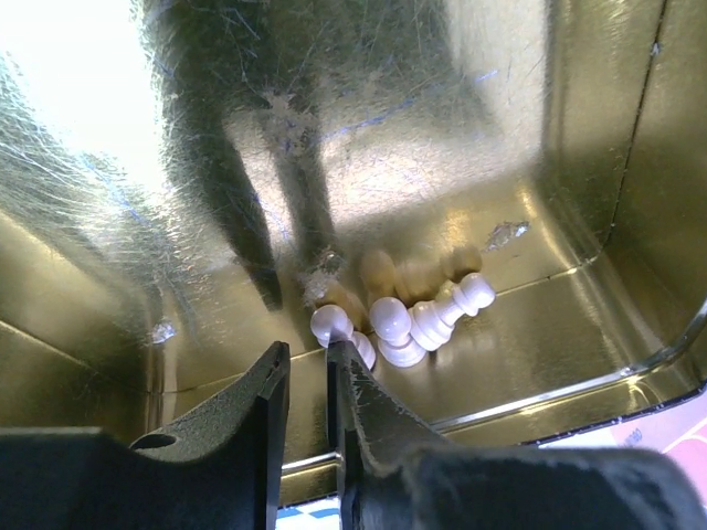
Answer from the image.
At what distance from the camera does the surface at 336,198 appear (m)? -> Somewhere near 0.114 m.
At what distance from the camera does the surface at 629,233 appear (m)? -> Somewhere near 0.131 m.
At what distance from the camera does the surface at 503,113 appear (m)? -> Somewhere near 0.104 m.
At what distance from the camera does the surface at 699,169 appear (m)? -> Somewhere near 0.095 m.
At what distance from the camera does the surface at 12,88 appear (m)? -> Somewhere near 0.078 m.
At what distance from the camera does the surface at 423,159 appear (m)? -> Somewhere near 0.110 m.
